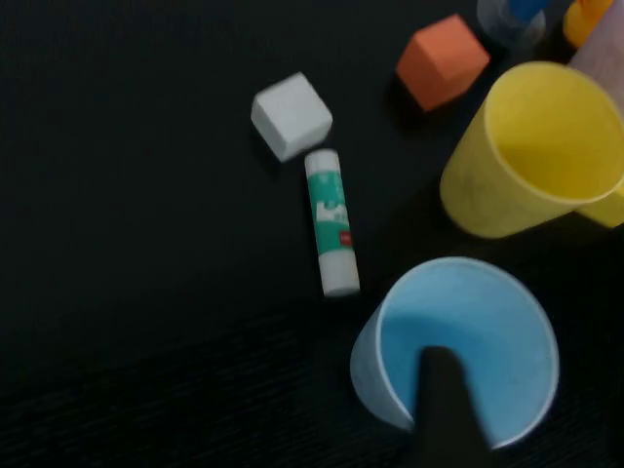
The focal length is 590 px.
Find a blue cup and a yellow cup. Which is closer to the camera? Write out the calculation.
Blue cup: pixel (487, 336), depth ≈ 29.3 cm
Yellow cup: pixel (531, 146), depth ≈ 34.9 cm
Compare the depths: 29.3 < 34.9
Answer: blue cup
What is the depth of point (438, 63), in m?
0.359
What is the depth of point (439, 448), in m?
0.079
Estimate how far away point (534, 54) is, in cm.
43.4
